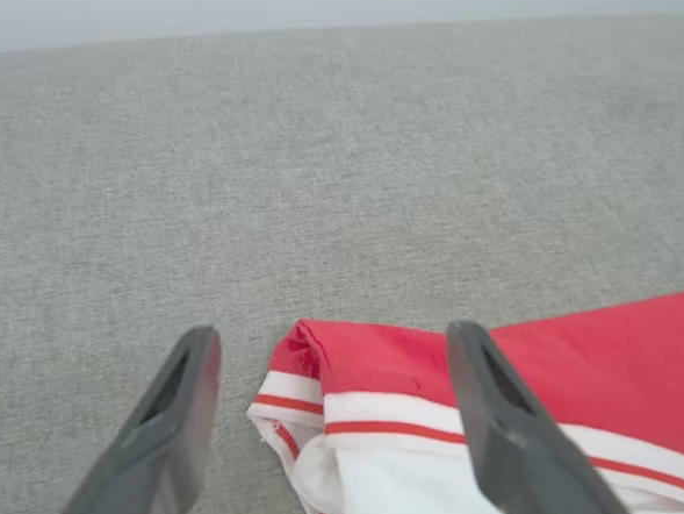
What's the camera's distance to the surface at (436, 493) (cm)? 19.0 cm
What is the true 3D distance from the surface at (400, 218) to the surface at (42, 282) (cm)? 16.5 cm
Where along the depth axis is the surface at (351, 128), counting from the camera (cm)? 31.7 cm
